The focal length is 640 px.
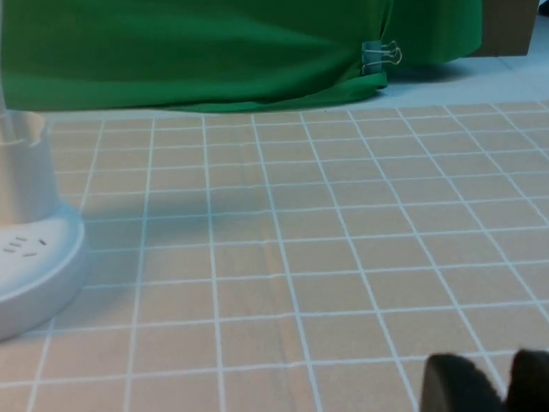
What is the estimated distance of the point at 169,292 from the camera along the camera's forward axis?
0.393m

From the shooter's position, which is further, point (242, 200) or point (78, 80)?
point (78, 80)

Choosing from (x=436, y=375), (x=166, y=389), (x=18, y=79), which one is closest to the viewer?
(x=436, y=375)

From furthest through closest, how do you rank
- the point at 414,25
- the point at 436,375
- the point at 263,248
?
1. the point at 414,25
2. the point at 263,248
3. the point at 436,375

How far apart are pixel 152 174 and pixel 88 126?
115 mm

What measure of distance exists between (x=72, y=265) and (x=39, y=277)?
0.023 meters

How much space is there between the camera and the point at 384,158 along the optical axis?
21.92 inches

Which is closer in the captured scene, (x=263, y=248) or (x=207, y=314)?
(x=207, y=314)

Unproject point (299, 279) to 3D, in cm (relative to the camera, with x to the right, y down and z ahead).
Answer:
(1.6, 4.7, 40.9)

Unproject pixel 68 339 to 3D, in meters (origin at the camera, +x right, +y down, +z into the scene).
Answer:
(-0.116, 0.076, 0.353)

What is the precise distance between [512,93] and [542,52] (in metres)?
0.158

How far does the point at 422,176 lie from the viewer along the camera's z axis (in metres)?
0.532

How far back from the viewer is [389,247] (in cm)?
44.3

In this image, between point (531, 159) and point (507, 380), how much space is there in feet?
0.910

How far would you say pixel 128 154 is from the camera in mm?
550

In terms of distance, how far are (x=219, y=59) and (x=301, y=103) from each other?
0.305 feet

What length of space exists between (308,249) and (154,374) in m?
0.148

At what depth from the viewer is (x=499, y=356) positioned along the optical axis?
0.357 m

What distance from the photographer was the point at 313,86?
66.4 cm

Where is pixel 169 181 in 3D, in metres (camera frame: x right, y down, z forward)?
(-0.085, -0.020, 0.511)

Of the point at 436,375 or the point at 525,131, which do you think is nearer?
the point at 436,375

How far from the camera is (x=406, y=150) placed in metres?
0.571

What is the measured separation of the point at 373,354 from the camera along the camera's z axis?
13.93 inches
